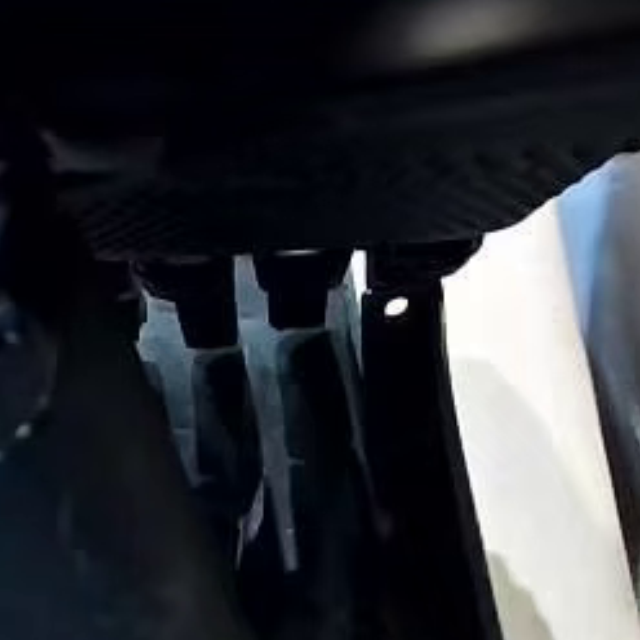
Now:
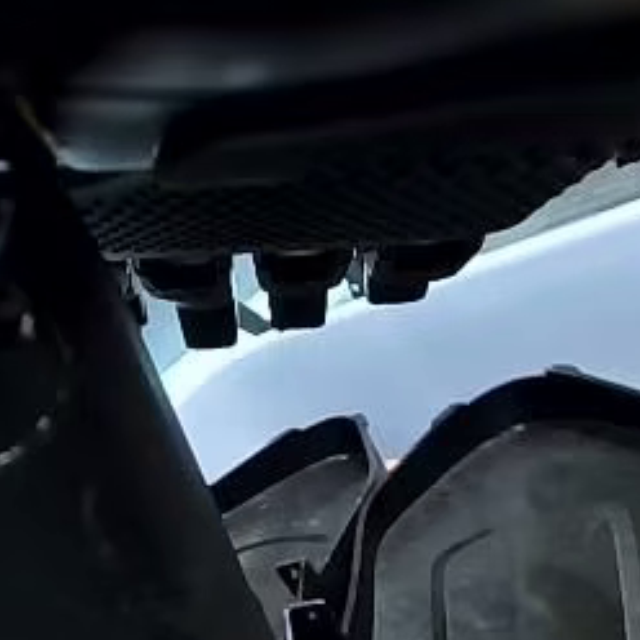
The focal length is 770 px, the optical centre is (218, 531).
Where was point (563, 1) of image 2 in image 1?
on the gripper
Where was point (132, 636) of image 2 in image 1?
on the gripper
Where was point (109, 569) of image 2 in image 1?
on the gripper
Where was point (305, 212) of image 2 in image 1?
on the gripper
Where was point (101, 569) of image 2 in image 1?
on the gripper
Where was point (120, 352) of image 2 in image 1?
on the gripper
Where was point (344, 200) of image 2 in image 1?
on the gripper
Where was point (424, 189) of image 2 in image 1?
on the gripper
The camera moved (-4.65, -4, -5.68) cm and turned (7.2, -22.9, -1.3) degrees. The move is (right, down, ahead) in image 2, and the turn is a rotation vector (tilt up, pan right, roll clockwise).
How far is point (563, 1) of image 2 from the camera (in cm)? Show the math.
Match in image 1: it moves with the camera, so can't triangulate
Estimated depth: about 4.5 cm
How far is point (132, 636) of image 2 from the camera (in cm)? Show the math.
Match in image 1: it moves with the camera, so can't triangulate
Estimated depth: about 6.3 cm
